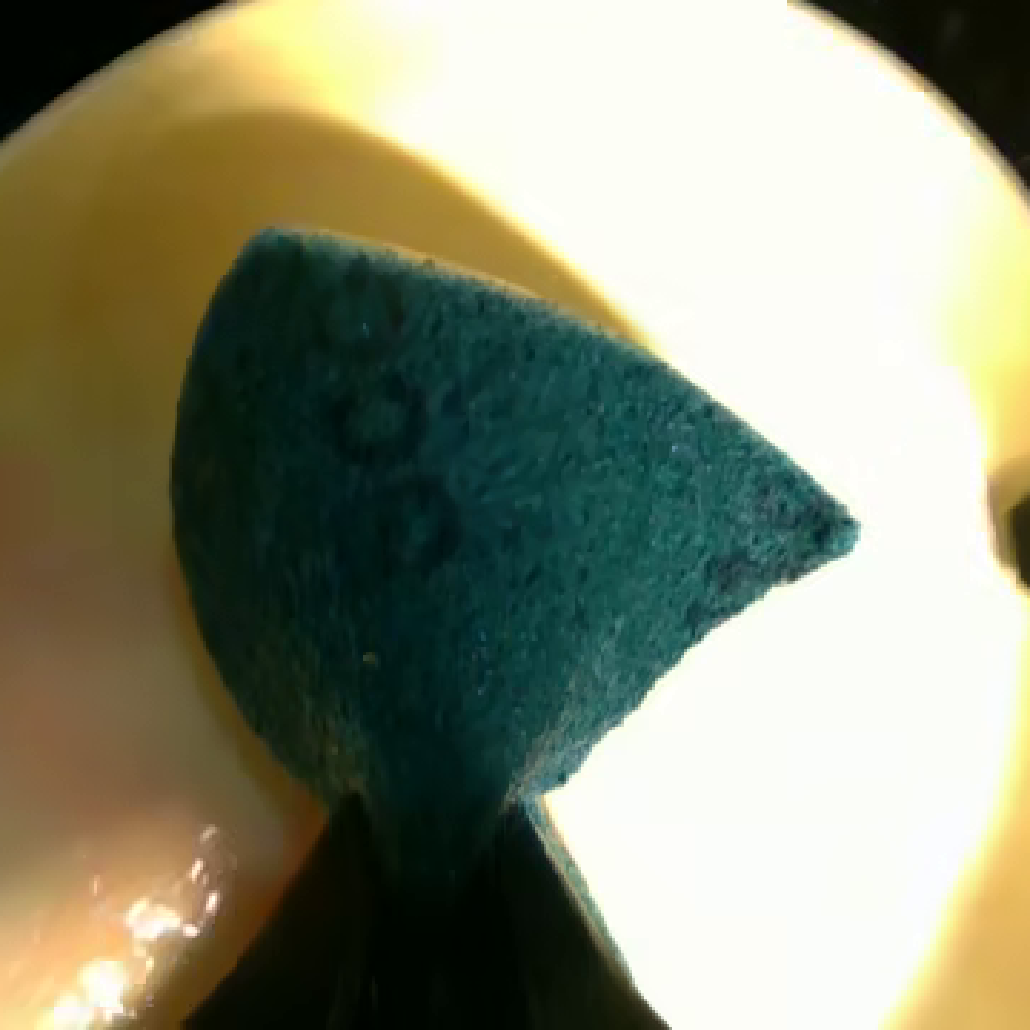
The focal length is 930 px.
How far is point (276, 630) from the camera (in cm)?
9.2
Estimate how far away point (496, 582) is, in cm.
8.4
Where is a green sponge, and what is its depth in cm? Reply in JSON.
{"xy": [482, 513], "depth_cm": 8.4}
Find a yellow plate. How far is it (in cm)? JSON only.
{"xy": [851, 819], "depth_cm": 14.9}
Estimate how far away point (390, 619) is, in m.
0.084
